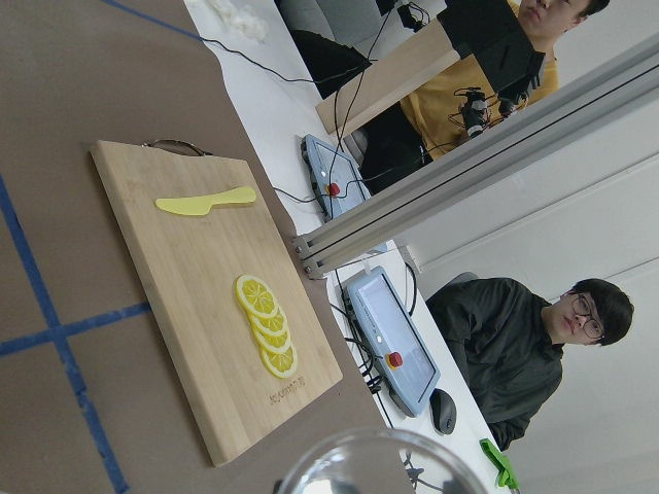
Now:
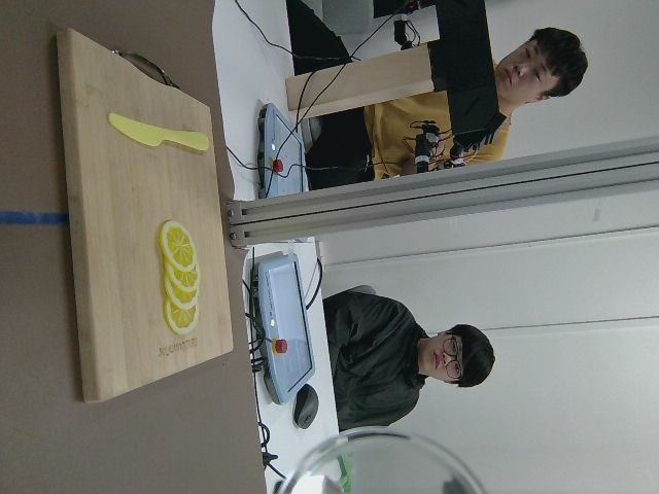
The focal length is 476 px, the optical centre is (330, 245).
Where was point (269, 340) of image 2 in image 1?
[380, 357]
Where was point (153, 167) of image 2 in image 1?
[210, 232]
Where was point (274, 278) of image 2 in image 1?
[366, 296]
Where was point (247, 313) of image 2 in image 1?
[349, 337]
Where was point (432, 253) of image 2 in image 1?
[525, 217]
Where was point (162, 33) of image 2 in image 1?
[182, 112]
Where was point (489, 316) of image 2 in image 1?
[611, 260]
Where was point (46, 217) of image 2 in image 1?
[130, 310]
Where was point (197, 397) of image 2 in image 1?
[323, 433]
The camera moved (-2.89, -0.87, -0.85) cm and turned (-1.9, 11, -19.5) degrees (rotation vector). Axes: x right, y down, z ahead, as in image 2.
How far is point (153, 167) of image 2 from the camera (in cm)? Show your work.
Same point in image 1: (210, 232)
Lens distortion: small
Without the rotation = (210, 232) rotated by (1.9, -11, 19.5) degrees = (123, 157)
Shift in x = 123 - 153 = -30 px
Pixels from centre = 123 - 330 = -207 px
Depth = (focal length * move right - pixels from centre * move ahead) / shift = (476 * (-2.89) - (-207) * (-0.85)) / (-30) = (-1375.64 - 175.95) / (-30) = -1551.59 / (-30) = 51.7 cm
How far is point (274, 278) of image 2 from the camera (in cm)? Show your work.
Same point in image 1: (366, 296)
Lens distortion: small
Without the rotation = (366, 296) rotated by (1.9, -11, 19.5) degrees = (260, 274)
Shift in x = 260 - 274 = -14 px
Pixels from centre = 260 - 330 = -70 px
Depth = (focal length * move right - pixels from centre * move ahead) / shift = (476 * (-2.89) - (-70) * (-0.85)) / (-14) = (-1375.64 - 59.5) / (-14) = -1435.14 / (-14) = 102.5 cm
